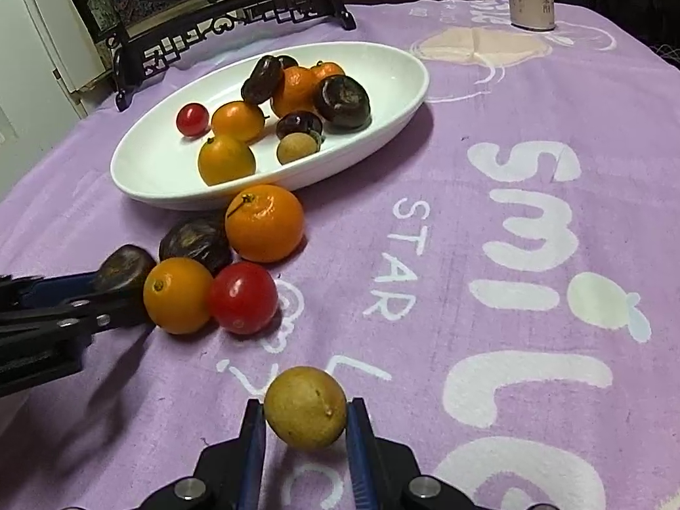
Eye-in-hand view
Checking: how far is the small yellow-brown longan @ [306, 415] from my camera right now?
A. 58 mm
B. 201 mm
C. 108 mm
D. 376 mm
C
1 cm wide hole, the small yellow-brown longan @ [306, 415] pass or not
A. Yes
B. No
B
